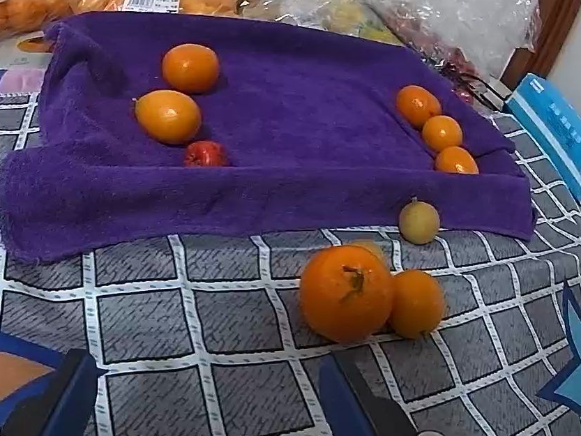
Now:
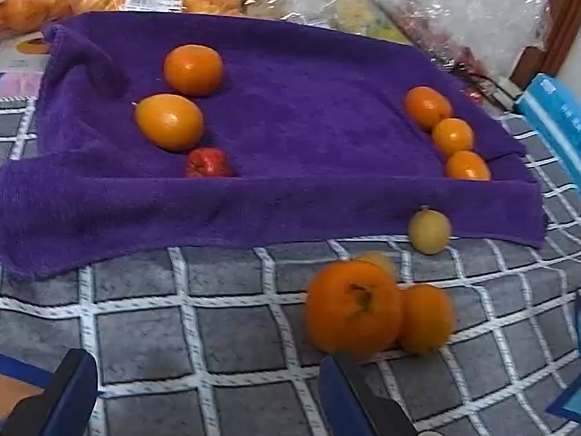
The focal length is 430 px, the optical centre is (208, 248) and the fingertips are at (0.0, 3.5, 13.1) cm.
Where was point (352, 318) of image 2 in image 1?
[344, 300]
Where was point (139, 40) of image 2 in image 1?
[138, 39]
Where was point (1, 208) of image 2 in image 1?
[8, 194]
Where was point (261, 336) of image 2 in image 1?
[258, 318]
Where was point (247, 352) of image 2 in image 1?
[245, 333]
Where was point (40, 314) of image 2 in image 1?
[44, 297]
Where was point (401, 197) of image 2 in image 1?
[392, 188]
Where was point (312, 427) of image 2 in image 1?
[309, 405]
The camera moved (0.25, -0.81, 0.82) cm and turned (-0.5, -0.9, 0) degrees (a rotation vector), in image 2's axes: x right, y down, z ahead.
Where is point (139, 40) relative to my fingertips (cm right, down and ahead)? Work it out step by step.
Match in image 1: (138, 39)
Lens distortion: too large to triangulate
Estimated depth ≈ 30.5 cm
Right of the camera ≈ -5.4 cm
Down from the camera ≈ -16.3 cm
From the fingertips = (right, down, depth) − fingertips = (-5.4, -16.3, 30.5) − (0.0, 3.5, 13.1) = (-5.4, -19.8, 17.4) cm
If I closed now, would that point be between the fingertips? no
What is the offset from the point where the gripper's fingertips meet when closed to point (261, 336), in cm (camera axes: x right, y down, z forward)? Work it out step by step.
Match in image 1: (258, 318)
Lens distortion: small
With the camera's turn undone = (258, 318) rotated by (0.5, 0.9, 0) degrees = (265, 314)
Shift in y = 314 − 336 = -22 px
Pixels from centre = 314 − 248 = 66 px
Depth = (focal length × move down − pixels from centre × move ahead) / shift = (430 × (-0.81) − 66 × 0.82) / (-22) = (-348.3 − 54.12) / (-22) = -402.42 / (-22) = 18.3 cm
Right of the camera = (x − centre x) × depth / focal length = (261 − 208) × 18.3 / 430 = 2.3 cm
Down from the camera = (y − centre y) × depth / focal length = (336 − 248) × 18.3 / 430 = 3.7 cm
From the fingertips = (right, down, depth) − fingertips = (2.3, 3.7, 18.3) − (0.0, 3.5, 13.1) = (2.3, 0.2, 5.2) cm
If I closed now, would that point be between the fingertips? no
